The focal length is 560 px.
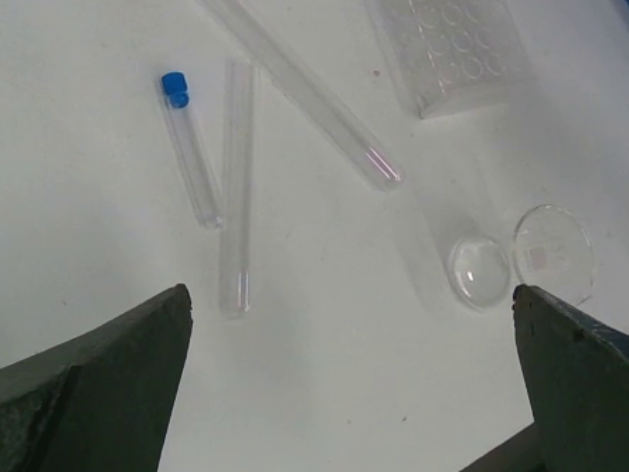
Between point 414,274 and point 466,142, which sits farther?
point 466,142

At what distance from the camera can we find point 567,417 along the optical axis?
0.347 feet

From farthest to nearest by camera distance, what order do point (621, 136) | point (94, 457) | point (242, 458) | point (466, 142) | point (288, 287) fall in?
1. point (621, 136)
2. point (466, 142)
3. point (288, 287)
4. point (242, 458)
5. point (94, 457)

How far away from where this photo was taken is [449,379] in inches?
13.06

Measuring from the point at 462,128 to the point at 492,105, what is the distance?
33 millimetres

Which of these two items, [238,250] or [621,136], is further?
[621,136]

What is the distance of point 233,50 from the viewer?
32.9 cm

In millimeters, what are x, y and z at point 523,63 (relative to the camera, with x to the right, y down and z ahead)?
(155, -128, 397)

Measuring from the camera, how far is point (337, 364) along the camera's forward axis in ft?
1.02

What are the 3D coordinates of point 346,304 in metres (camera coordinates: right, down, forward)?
(0.019, 0.039, 0.320)

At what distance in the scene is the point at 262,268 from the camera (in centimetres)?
30.9

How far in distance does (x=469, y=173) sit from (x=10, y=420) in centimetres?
32.8

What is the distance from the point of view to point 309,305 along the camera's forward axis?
0.31 metres

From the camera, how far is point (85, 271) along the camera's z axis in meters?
0.28

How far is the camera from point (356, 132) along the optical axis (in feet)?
1.13

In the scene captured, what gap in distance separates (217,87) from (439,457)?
0.824 feet

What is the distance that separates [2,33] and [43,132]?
0.182 feet

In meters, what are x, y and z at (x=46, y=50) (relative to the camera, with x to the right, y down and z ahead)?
(-0.139, -0.096, 0.296)

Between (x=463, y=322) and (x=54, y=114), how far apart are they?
26.0 cm

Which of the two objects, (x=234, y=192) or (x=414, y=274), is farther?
(x=414, y=274)

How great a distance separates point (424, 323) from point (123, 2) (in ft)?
0.83

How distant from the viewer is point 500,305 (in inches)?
13.87

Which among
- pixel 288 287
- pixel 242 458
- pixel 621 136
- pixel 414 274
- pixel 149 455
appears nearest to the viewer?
pixel 149 455
